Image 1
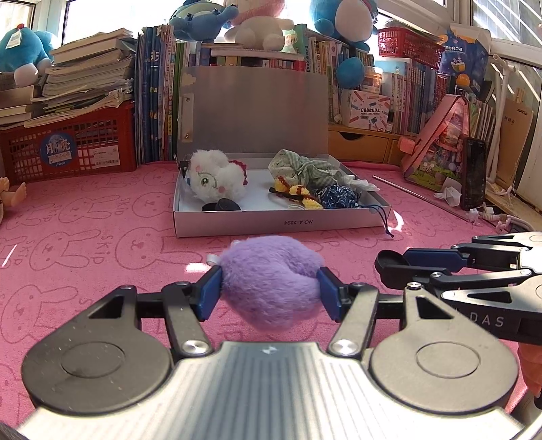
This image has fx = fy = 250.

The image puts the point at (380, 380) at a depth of 4.6 centimetres.
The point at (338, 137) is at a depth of 56.7 centimetres.
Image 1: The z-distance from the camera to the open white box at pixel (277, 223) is 30.4 centimetres.
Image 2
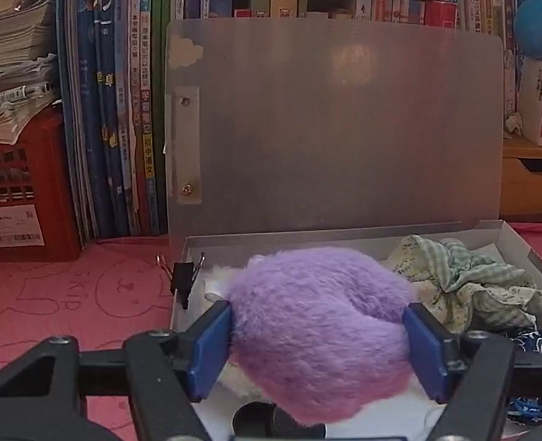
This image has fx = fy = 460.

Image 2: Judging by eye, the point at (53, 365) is 8.7 centimetres from the camera.
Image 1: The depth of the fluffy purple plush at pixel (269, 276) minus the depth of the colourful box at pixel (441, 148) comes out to -35.4 centimetres.
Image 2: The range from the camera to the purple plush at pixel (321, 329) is 13.0 centimetres.
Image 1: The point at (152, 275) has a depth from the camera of 23.0 centimetres.
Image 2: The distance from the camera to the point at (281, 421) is 23.1 centimetres.
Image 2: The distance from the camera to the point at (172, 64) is 36.4 centimetres.
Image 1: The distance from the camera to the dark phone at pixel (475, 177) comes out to 43.0 centimetres.
